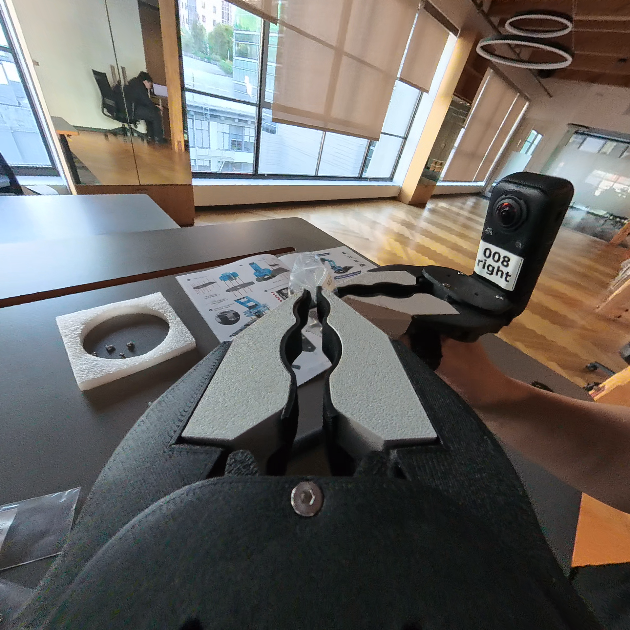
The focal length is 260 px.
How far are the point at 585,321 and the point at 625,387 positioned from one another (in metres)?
1.84

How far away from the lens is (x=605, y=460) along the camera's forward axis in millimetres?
239

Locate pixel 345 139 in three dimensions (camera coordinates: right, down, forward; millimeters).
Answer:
(515, -3006, 4530)

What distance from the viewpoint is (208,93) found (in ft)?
9.50

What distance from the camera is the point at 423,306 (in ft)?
0.59

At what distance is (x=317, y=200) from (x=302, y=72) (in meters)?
1.76

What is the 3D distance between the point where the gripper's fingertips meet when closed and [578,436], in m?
0.29

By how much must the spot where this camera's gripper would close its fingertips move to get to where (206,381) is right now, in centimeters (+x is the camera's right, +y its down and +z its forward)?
(-3.2, 3.4, -7.2)

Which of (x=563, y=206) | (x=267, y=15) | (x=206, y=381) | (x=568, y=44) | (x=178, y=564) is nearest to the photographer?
(x=178, y=564)

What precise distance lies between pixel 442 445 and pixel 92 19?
117.74 inches

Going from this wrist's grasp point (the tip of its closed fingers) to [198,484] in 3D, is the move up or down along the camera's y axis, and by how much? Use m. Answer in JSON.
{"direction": "down", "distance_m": 0.048}

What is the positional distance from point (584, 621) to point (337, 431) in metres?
0.05

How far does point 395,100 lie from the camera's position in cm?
475.1

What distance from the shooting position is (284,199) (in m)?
4.04

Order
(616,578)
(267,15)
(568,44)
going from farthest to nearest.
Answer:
1. (568,44)
2. (267,15)
3. (616,578)

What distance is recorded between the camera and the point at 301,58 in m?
3.13

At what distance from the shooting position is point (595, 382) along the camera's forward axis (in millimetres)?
2217

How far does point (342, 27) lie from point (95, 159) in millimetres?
3288

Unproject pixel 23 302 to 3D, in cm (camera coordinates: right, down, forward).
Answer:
(-38.8, -1.7, 35.2)

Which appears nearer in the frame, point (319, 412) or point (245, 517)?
point (245, 517)

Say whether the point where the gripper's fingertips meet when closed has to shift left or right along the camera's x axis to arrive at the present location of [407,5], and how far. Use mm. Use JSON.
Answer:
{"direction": "right", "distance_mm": 1266}

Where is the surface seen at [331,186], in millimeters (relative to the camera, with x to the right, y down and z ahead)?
(285, -2208, 4554)

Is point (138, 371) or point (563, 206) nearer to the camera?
point (563, 206)

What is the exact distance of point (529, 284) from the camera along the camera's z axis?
204 millimetres

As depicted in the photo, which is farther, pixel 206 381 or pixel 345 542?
pixel 206 381

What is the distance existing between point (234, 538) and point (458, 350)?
214mm

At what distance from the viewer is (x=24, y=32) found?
1606 millimetres
